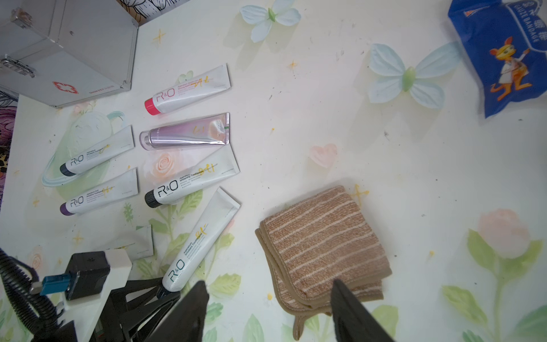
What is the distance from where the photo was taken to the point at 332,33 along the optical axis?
0.296 m

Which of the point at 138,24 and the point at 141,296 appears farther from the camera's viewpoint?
the point at 138,24

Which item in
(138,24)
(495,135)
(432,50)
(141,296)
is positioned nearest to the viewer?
(495,135)

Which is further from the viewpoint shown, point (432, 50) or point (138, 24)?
point (138, 24)

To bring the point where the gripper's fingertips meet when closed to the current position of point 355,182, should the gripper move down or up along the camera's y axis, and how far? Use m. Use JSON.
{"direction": "up", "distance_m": 0.042}

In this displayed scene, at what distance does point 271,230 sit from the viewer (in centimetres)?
25.3

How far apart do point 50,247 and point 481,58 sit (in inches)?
30.61

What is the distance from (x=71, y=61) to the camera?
340mm

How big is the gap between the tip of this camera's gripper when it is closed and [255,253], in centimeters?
18.4

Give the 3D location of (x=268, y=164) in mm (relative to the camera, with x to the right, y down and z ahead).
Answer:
(-2, -15, 288)

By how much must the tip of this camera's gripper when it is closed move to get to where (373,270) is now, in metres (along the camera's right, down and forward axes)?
(0.111, 0.044, 0.109)

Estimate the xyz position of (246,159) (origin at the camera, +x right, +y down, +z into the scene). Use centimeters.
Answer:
(-3.6, -2.3, 30.2)

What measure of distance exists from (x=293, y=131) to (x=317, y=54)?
0.397ft

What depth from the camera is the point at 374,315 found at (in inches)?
8.64

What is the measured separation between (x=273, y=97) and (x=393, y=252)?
0.844ft

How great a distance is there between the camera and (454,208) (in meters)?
0.214

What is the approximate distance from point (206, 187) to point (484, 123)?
369 millimetres

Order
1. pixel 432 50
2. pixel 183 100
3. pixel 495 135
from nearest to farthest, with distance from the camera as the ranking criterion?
1. pixel 495 135
2. pixel 432 50
3. pixel 183 100

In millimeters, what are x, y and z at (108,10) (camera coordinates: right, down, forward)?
(-324, -311, 387)

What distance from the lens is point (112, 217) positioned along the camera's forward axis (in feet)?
1.198

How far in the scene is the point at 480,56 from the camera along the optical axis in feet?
0.714

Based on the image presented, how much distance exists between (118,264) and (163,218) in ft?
0.430

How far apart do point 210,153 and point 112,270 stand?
0.632 feet

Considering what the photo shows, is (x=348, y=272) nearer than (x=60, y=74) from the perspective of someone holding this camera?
Yes

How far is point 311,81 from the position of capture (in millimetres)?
294

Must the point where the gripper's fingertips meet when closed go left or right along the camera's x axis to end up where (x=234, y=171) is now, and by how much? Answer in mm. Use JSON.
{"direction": "left", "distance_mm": 56}

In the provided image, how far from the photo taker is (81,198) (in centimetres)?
38.3
